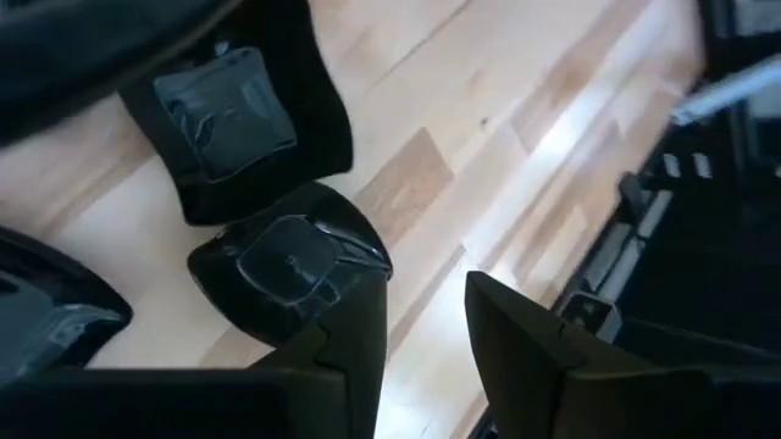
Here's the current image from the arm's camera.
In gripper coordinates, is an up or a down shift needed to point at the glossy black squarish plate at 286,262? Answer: down
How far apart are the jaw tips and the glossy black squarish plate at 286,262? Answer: about 4.5 inches
